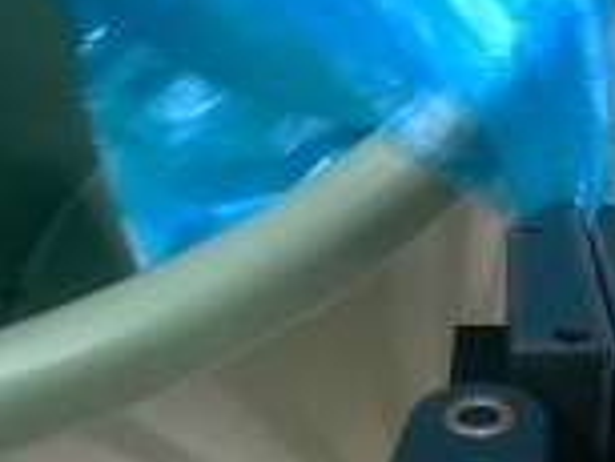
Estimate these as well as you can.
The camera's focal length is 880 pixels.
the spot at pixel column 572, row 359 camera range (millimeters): 75
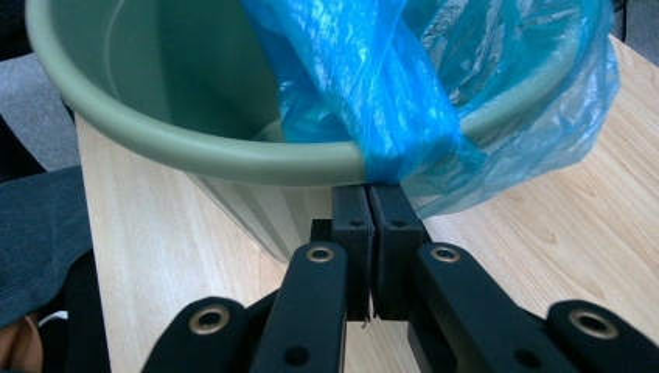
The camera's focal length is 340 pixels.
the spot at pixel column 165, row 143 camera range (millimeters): 94
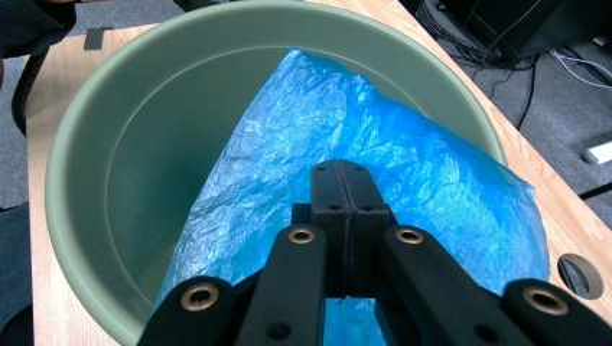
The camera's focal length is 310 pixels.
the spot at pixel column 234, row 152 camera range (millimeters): 151
